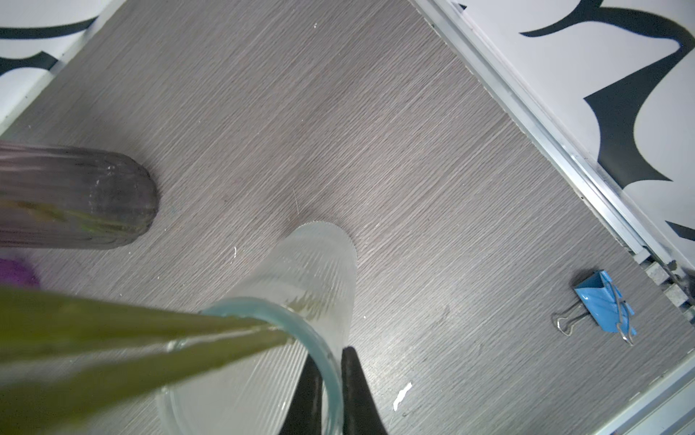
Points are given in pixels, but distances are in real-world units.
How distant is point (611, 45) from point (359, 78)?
232mm

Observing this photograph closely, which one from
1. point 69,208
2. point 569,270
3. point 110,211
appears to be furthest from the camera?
point 569,270

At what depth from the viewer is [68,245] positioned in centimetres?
22.4

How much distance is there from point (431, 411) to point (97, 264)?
0.436 metres

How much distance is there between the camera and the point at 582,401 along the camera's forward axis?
26.5cm

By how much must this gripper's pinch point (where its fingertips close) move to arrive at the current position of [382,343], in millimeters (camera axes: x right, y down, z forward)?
(56, 83, 186)

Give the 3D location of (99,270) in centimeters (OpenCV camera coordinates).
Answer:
(-29.3, 5.9, 30.3)

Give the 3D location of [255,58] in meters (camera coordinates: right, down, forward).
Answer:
(-0.095, -0.181, 0.291)

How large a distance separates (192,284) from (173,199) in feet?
0.324

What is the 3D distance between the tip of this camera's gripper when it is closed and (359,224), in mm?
195

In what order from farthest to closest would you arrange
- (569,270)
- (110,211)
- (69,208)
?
1. (569,270)
2. (110,211)
3. (69,208)

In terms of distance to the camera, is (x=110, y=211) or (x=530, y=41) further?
(x=530, y=41)

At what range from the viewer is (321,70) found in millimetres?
285

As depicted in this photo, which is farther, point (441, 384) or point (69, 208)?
point (441, 384)

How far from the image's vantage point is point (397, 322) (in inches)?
10.98

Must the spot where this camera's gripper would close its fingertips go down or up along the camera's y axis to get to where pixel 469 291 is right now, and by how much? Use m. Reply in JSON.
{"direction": "down", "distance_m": 0.026}

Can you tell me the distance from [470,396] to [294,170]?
313mm

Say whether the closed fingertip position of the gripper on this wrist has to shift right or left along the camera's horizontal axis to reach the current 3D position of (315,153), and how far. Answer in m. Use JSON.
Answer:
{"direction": "left", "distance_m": 0.022}

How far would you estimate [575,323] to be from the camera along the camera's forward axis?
0.263 meters

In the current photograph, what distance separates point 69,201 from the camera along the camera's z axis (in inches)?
8.25

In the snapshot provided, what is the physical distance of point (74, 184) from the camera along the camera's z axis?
0.212m

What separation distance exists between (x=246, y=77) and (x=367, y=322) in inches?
12.10

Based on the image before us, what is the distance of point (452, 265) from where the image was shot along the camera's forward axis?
0.901 ft

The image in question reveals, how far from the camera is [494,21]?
0.950 ft

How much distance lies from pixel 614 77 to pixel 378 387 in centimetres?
38.5

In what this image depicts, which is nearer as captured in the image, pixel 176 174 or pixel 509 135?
pixel 509 135

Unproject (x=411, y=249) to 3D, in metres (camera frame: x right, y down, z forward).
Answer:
(0.087, 0.032, 0.278)
